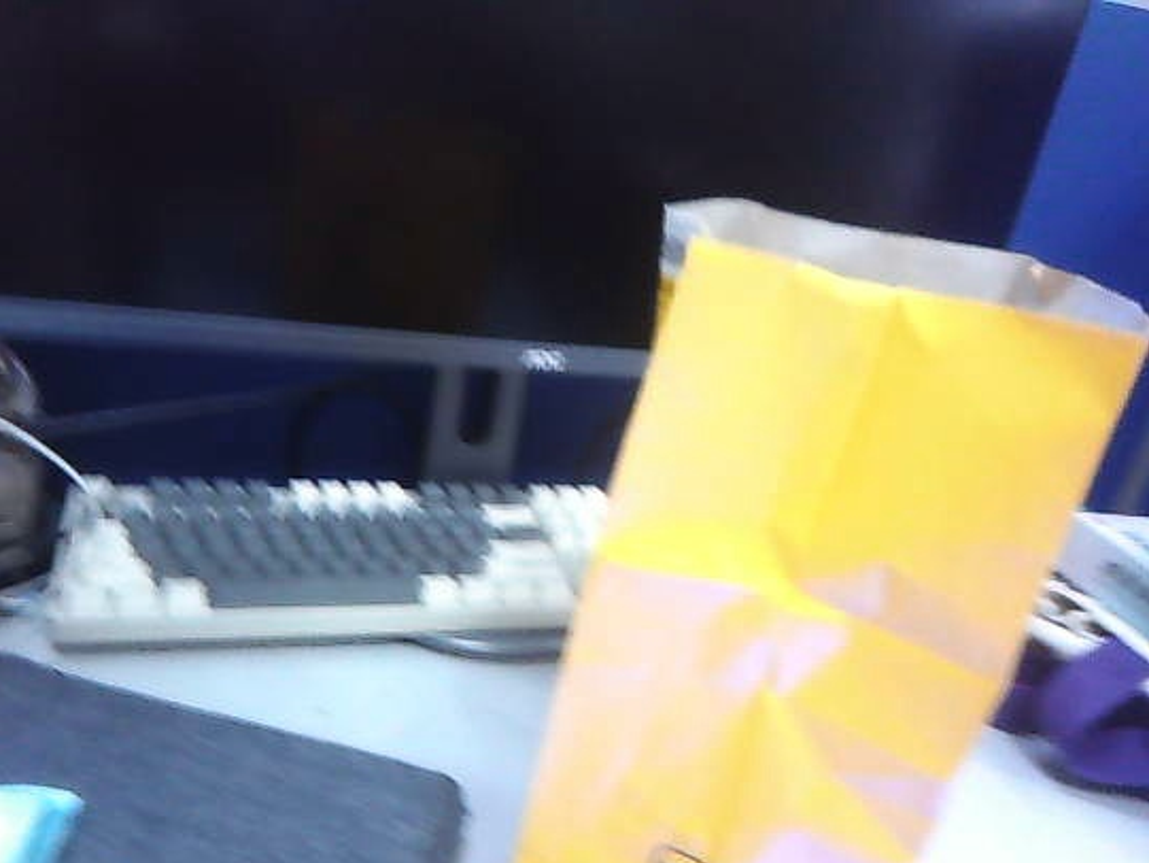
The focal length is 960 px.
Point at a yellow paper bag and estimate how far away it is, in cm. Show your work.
Location: (812, 617)
Edge pixels: (580, 595), (999, 697)
Apparent size = sqrt((999 - 580)^2 + (697 - 595)^2) = 431 px
Actual size ≈ 9.5 cm
Distance = focal length * actual size / apparent size = 960 * 9.5 / 431 = 21.2 cm
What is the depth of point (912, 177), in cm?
58.4
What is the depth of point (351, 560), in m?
0.580
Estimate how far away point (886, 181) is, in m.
0.581
